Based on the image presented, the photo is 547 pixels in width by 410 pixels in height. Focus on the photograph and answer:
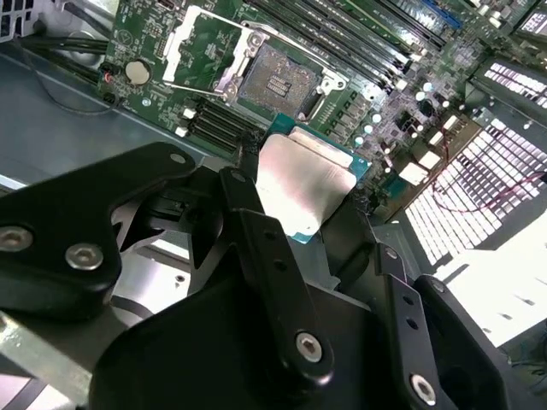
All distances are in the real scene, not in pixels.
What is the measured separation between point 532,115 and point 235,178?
0.815 feet

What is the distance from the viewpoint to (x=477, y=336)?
0.093 metres

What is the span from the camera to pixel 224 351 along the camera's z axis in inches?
2.41

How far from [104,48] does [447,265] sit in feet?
1.101

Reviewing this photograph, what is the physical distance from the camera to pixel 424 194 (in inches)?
12.56

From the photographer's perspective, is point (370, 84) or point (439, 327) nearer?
point (439, 327)

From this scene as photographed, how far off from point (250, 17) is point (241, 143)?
0.610 feet

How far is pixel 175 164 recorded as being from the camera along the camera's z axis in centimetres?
10.0

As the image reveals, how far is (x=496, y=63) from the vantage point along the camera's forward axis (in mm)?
275

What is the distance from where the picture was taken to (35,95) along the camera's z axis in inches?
10.67

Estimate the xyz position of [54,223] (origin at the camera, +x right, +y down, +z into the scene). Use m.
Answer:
(-0.041, 0.004, 0.064)

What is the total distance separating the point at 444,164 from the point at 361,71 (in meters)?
0.114

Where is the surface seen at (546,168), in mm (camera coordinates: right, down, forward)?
(181, -23, 221)

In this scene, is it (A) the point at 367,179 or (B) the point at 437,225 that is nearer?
(B) the point at 437,225

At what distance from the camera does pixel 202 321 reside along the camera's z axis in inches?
2.54

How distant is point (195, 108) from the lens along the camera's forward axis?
0.303 metres

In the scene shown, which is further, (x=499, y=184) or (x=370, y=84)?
(x=370, y=84)

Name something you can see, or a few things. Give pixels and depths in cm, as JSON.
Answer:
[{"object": "cpu", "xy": [303, 183], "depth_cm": 14.6}]
